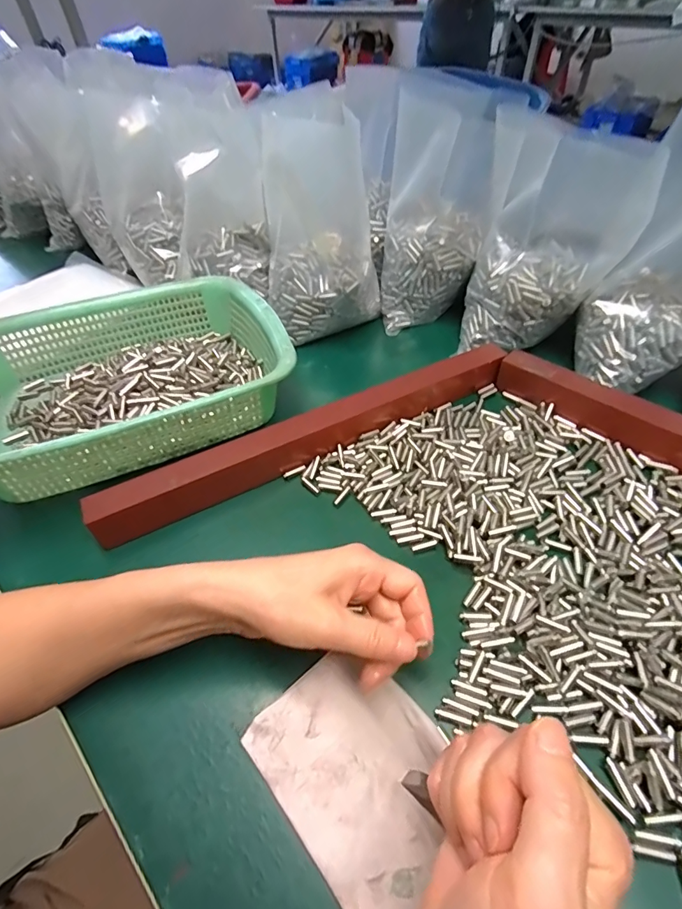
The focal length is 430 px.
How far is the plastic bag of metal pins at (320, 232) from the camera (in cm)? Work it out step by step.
Edges: (295, 91), (327, 336)
Physical span ~ 26.7 cm
Span in the image = sqrt((327 - 295)**2 + (336 - 91)**2) = 247 px
Distance from the camera = focal length * physical span / span in the image = 430 * 26.7 / 247 = 46.5 cm
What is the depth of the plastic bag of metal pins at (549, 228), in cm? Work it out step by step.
Edges: (552, 117), (512, 349)
Physical span ~ 23.4 cm
Span in the image = sqrt((552 - 512)**2 + (349 - 117)**2) = 235 px
Distance from the camera = focal length * physical span / span in the image = 430 * 23.4 / 235 = 42.8 cm
